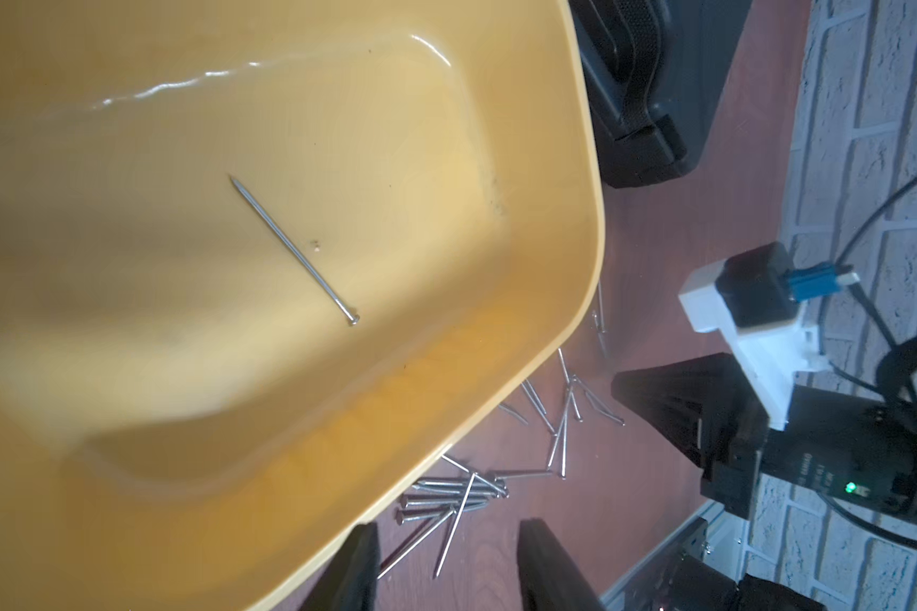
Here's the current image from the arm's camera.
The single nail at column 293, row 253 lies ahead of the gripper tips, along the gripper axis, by 9.5 cm.
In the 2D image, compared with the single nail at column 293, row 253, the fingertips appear lower.
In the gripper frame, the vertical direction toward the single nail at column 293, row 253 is up.
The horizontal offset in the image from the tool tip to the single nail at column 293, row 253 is 7.0 cm left.
